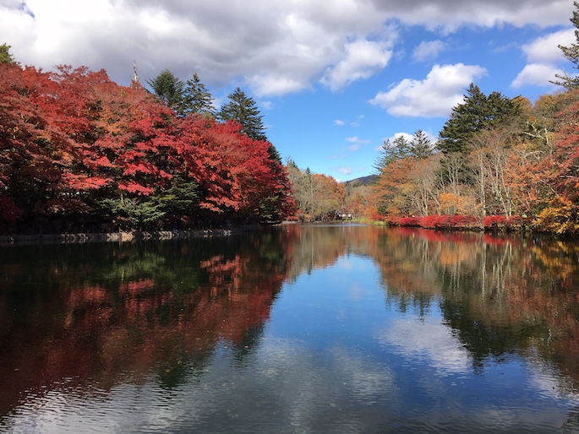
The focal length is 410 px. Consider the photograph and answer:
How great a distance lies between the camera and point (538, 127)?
33.4 metres

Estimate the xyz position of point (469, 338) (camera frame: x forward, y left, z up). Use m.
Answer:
(5.79, -2.55, -1.72)

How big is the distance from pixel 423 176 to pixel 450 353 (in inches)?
1596

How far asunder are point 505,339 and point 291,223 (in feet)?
209

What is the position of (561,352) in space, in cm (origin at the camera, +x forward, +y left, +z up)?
(515, -343, -171)

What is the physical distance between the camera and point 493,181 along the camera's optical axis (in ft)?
104

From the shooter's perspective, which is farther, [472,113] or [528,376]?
[472,113]

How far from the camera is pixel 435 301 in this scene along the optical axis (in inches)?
324

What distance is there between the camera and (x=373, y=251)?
758 inches

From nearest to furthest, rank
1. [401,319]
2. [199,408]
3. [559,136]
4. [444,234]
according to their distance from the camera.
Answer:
[199,408]
[401,319]
[559,136]
[444,234]

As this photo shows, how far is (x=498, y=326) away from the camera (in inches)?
250

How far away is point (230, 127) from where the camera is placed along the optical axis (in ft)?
113

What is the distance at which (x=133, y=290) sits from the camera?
9070mm

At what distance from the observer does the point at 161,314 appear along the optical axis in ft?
22.7

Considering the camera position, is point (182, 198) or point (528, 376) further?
point (182, 198)

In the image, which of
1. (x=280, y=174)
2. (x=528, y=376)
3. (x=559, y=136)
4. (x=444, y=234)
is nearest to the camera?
(x=528, y=376)

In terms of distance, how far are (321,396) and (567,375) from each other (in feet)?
9.10

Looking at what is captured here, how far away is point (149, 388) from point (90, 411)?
0.57 m

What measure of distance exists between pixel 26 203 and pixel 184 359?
21299mm

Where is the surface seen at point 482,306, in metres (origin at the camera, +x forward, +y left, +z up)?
(7.72, -3.64, -1.68)

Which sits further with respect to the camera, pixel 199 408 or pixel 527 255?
pixel 527 255

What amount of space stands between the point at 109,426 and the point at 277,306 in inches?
181

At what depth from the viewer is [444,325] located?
6.46m
